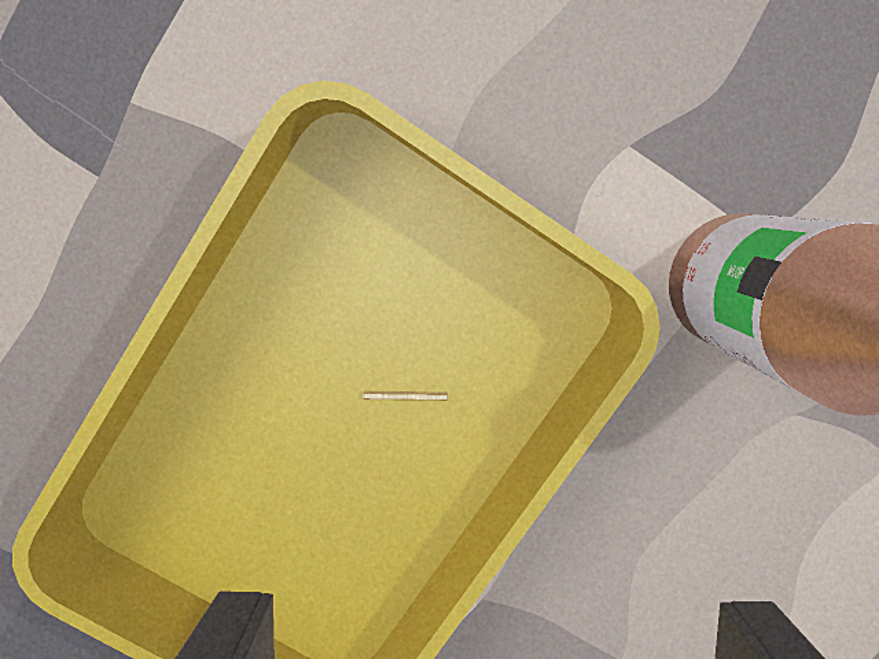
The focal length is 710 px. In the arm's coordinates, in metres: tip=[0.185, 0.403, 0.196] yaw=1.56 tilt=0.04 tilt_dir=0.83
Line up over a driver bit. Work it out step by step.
Driver bit: pixel (405, 396)
Where the gripper would land: (450, 372)
Offset right in the image ≈ -0.017 m
Offset up in the image ≈ -0.008 m
Image right, in the arm's axes = (cos(yaw), sin(yaw)) = (cos(1.56), sin(1.56)) = (0.011, 1.000)
Image up, in the arm's axes = (-sin(yaw), cos(yaw)) = (-1.000, 0.011)
Move = offset right * image right + offset up * image up = -0.017 * (0.011, 1.000) + (-0.008) * (-1.000, 0.011) = (0.008, -0.017) m
Target = tip + move = (0.185, 0.403) + (0.008, -0.017) = (0.193, 0.386) m
Distance to move = sqrt(0.008^2 + (-0.017)^2) = 0.019 m
Already lined up (within 0.02 m)? 0.019 < 0.02, so yes
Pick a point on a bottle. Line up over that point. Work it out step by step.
Bottle: pixel (787, 301)
Where the gripper would land: (450, 372)
Offset right in the image ≈ 0.083 m
Offset up in the image ≈ 0.042 m
Image right, in the arm's axes = (cos(yaw), sin(yaw)) = (cos(1.56), sin(1.56)) = (0.011, 1.000)
Image up, in the arm's axes = (-sin(yaw), cos(yaw)) = (-1.000, 0.011)
Move = offset right * image right + offset up * image up = 0.083 * (0.011, 1.000) + 0.042 * (-1.000, 0.011) = (-0.041, 0.083) m
Target = tip + move = (0.185, 0.403) + (-0.041, 0.083) = (0.144, 0.486) m
Distance to move = sqrt((-0.041)^2 + 0.083^2) = 0.093 m
Already lined up (within 0.02 m)? 0.093 >= 0.02, so no
